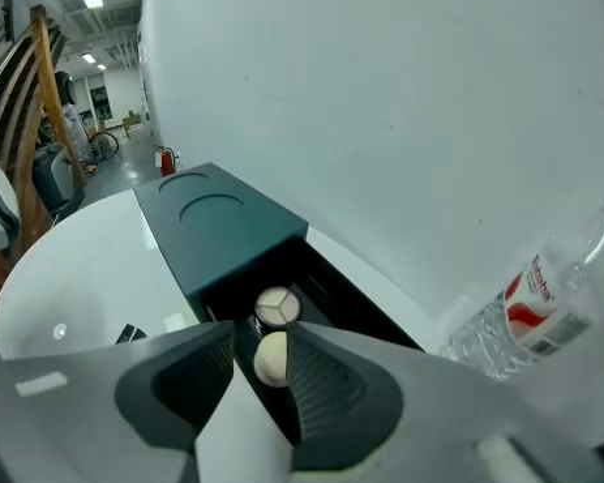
(1) Which of these is closer to the viewer: point 268,406 or point 385,366?
Solution: It looks like point 385,366 is nearer.
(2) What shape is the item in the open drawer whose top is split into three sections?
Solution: It is round.
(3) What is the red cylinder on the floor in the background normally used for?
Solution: Putting out fires
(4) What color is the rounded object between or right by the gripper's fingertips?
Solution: Cream
